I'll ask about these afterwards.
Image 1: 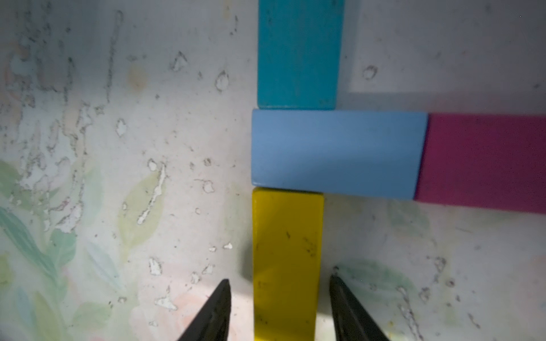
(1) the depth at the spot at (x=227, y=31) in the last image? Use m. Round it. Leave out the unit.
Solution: 0.08
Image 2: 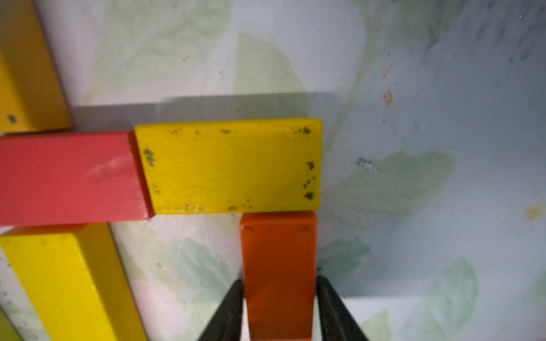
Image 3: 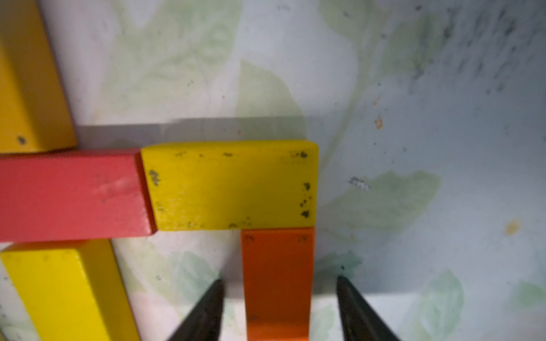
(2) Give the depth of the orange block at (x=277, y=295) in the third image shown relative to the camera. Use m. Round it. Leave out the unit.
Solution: 0.08
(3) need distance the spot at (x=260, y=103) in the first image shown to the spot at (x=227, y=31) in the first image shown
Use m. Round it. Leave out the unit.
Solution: 0.04
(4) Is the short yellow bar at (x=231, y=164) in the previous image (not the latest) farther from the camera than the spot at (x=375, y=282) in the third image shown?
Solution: No.
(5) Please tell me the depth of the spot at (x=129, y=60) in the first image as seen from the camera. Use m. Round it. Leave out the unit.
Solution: 0.10
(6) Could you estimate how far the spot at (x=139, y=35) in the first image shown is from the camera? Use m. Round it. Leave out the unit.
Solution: 0.09
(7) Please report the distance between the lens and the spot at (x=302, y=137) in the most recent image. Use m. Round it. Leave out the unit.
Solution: 0.08
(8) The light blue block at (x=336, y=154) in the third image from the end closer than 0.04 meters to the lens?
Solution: No.
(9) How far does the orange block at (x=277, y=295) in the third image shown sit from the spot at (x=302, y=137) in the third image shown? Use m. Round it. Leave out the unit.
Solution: 0.06
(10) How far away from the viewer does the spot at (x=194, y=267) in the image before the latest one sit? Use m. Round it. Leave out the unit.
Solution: 0.09
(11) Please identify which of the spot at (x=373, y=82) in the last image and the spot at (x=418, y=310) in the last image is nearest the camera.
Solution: spot at (x=373, y=82) in the last image
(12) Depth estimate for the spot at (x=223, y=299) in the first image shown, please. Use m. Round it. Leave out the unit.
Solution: 0.08
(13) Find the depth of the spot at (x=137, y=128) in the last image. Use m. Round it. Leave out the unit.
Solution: 0.07
